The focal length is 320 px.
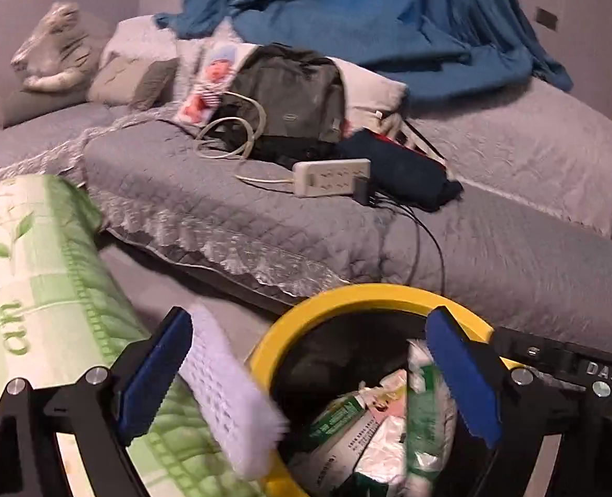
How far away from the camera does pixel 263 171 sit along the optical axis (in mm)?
797

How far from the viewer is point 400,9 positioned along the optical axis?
1049 mm

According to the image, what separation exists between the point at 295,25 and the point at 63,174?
1084 mm

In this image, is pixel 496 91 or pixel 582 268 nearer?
pixel 582 268

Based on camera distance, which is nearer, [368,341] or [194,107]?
[368,341]

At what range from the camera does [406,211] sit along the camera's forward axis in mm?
745

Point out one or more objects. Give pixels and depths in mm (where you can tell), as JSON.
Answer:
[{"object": "grey quilted couch", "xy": [493, 247], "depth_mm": 683}, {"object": "white bristle brush", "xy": [227, 385]}, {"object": "white power strip", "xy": [332, 177], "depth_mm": 724}, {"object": "dark backpack", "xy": [290, 102], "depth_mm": 903}]

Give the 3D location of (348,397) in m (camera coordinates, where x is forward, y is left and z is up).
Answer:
(0.362, -0.051, -0.185)

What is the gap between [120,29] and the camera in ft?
4.498

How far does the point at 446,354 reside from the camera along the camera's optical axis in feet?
0.326

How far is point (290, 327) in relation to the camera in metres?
0.291

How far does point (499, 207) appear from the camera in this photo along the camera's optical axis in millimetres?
899

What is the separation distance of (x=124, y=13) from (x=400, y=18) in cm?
187.3

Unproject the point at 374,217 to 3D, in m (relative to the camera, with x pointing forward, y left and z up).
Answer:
(0.703, -0.152, 0.068)

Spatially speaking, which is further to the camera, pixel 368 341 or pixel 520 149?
pixel 520 149

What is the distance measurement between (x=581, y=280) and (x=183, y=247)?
42.79 inches

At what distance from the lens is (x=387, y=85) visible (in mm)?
966

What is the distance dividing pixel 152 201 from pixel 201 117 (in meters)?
0.425
